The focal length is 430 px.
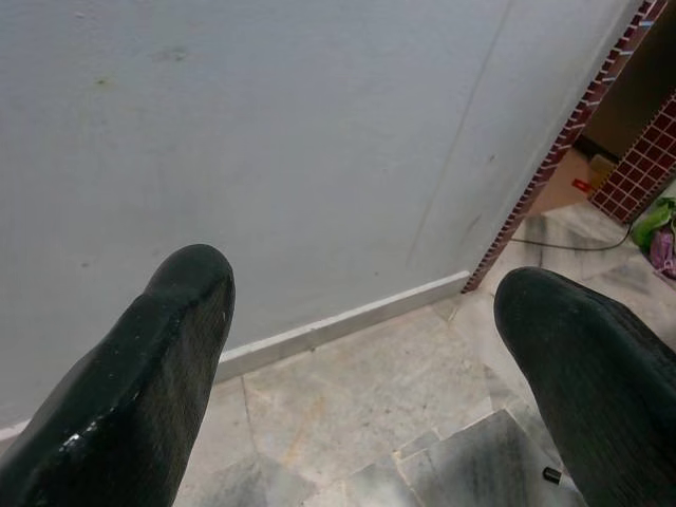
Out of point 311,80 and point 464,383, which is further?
point 464,383

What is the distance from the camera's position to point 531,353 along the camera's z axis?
9.0 cm

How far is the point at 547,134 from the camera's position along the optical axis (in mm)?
914

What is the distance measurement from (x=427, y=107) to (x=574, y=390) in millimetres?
654

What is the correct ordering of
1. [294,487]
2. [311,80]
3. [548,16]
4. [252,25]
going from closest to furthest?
[252,25] < [311,80] < [548,16] < [294,487]

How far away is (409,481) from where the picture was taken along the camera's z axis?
0.872m

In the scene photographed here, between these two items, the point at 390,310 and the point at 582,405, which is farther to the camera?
the point at 390,310

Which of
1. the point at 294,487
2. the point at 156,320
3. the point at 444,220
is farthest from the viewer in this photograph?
the point at 444,220

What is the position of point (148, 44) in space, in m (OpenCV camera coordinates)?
(-0.192, -0.206, 0.415)

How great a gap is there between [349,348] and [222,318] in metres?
0.972

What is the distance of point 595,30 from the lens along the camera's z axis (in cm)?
74.8

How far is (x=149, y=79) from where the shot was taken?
43.8 centimetres

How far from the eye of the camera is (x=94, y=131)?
44.6 centimetres

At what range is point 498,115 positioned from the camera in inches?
30.80

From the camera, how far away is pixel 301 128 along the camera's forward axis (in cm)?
57.5

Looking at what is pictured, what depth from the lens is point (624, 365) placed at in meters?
0.065

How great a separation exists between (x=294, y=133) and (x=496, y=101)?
0.397 metres

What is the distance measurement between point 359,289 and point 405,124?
420 mm

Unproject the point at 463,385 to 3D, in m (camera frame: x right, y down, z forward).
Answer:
(0.287, 0.314, 1.042)

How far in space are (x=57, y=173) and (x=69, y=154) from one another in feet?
0.086

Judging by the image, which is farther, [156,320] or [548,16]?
[548,16]

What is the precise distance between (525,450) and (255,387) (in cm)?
62.2

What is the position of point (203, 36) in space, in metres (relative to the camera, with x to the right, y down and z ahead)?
(-0.145, -0.224, 0.433)
